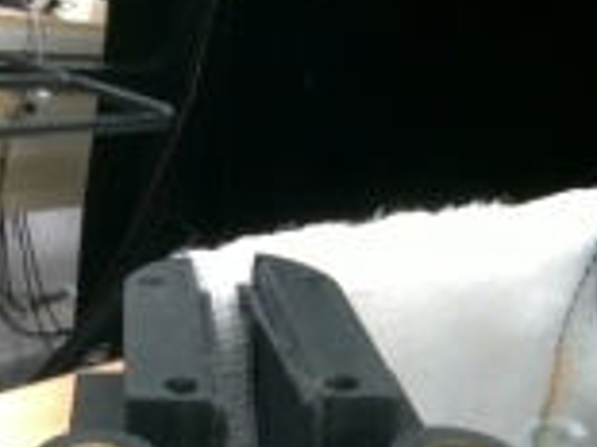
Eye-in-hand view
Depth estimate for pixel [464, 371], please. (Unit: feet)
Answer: 0.5 ft
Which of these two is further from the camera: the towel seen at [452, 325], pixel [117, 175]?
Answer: Pixel [117, 175]
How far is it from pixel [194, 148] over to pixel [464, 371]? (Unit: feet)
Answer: 4.6 ft
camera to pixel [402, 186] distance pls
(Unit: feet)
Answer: 4.8 ft
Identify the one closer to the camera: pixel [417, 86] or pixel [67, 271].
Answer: Pixel [417, 86]
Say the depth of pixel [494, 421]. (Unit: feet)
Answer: 0.6 ft
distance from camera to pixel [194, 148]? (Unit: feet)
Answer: 5.1 ft
